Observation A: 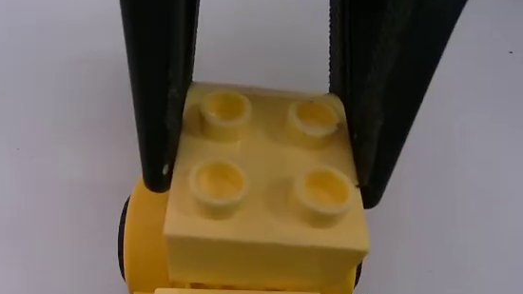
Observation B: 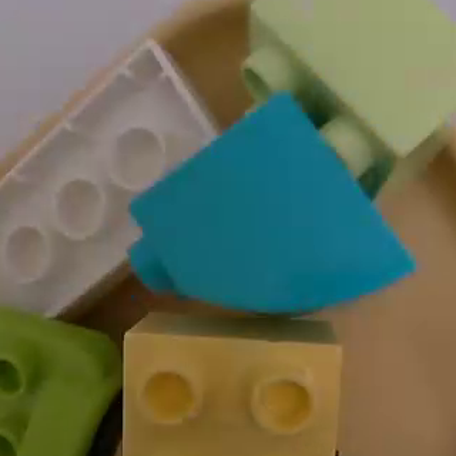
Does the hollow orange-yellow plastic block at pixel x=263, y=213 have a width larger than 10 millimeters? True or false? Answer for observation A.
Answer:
True
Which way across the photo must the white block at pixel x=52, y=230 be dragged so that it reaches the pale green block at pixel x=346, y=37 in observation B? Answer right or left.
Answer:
Right
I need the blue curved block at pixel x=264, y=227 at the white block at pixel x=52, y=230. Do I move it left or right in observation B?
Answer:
Left
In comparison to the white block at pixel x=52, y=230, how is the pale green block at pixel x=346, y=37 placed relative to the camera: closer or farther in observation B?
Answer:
Closer
